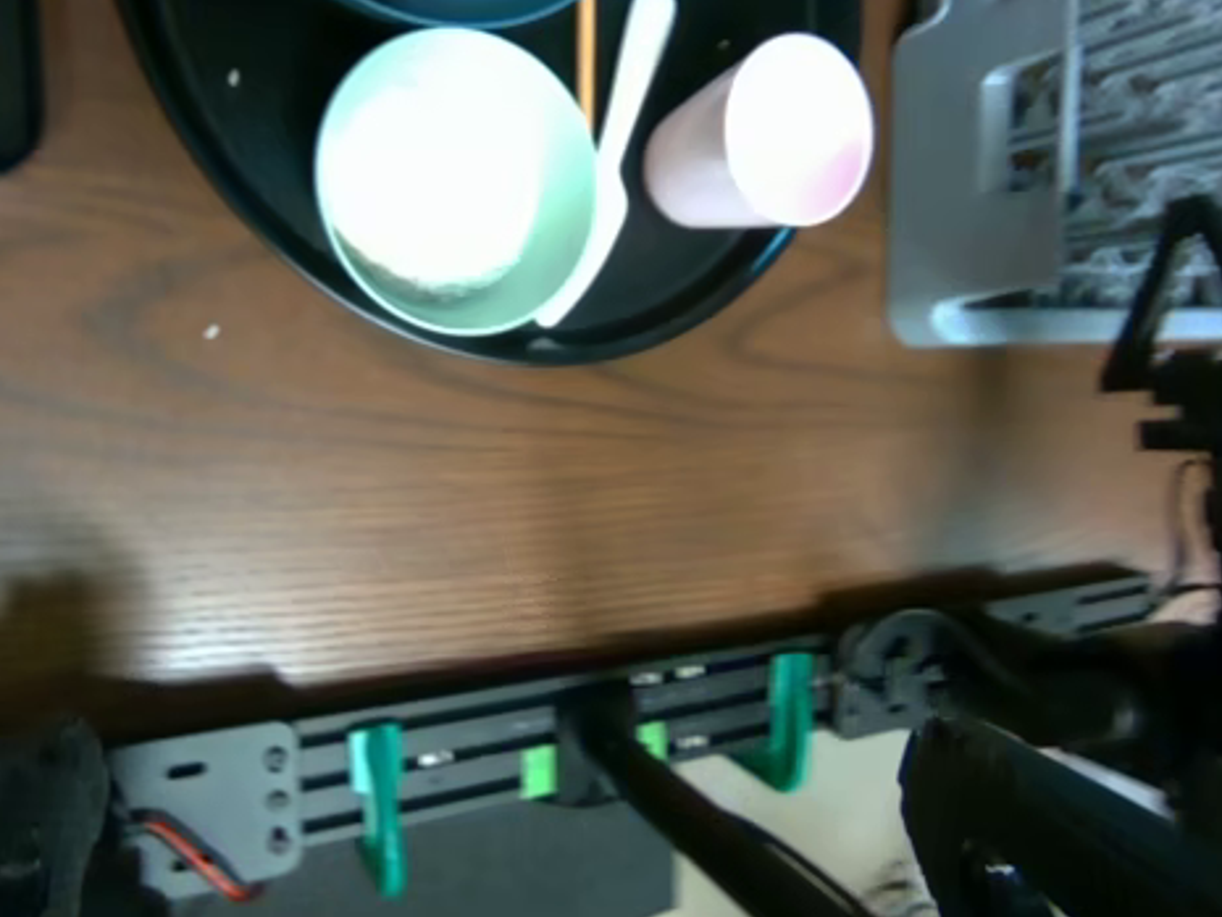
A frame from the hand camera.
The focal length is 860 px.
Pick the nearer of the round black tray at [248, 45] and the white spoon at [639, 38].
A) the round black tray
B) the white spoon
A
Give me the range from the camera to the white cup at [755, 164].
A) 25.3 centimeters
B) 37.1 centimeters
B
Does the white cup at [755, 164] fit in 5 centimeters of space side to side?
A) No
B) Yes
A
